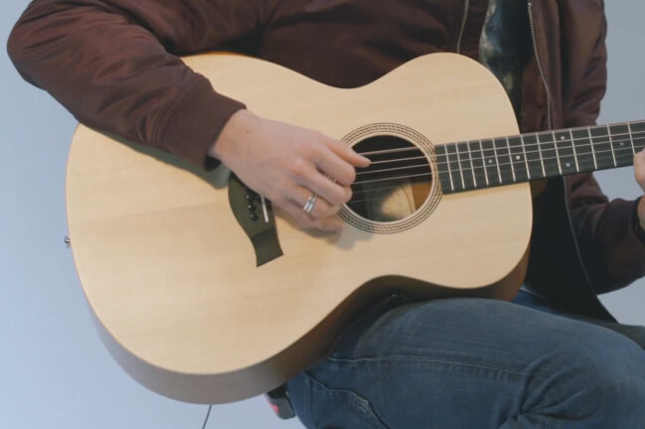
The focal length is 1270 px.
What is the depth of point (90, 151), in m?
1.363
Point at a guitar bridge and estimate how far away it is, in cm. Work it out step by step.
Position in the image: (254, 220)
Opposite edges: (233, 173), (273, 259)
Size in pixels = sqrt((273 - 233)**2 + (259 - 173)**2) = 95 px
Real size ~ 10.2 cm
Depth = focal length * real size / size in pixels = 1270 * 10.2 / 95 = 136.4 cm
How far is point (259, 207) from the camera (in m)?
1.367
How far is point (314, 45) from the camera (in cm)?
149.0
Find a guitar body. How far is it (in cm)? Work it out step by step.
Position in the image: (313, 280)
Opposite edges: (86, 296), (516, 133)
Size in pixels = sqrt((516 - 86)**2 + (296 - 133)**2) = 460 px
Real size ~ 49.0 cm
Depth = focal length * real size / size in pixels = 1270 * 49.0 / 460 = 135.3 cm
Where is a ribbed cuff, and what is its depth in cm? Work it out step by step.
Position in the image: (197, 123)
Opposite edges: (181, 157), (214, 89)
Size in pixels = sqrt((214 - 181)**2 + (157 - 89)**2) = 76 px
Real size ~ 7.9 cm
Depth = focal length * real size / size in pixels = 1270 * 7.9 / 76 = 132.0 cm
